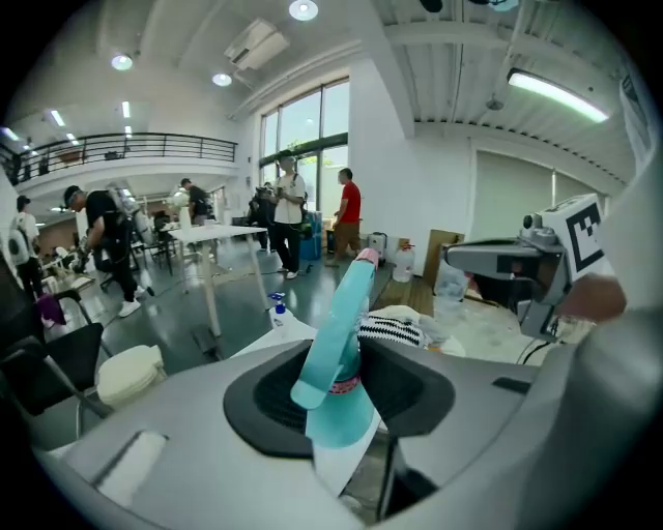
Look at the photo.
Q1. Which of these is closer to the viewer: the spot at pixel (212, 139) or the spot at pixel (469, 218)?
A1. the spot at pixel (469, 218)

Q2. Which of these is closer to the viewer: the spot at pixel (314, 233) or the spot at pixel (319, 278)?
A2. the spot at pixel (319, 278)

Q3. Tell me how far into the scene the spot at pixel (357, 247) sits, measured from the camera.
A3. about 8.7 feet

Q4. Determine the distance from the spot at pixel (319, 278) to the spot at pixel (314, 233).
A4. about 3.2 feet

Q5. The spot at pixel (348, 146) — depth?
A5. about 8.9 feet

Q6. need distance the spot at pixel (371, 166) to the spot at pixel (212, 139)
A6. about 16.9 feet

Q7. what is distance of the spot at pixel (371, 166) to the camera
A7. about 8.6 feet

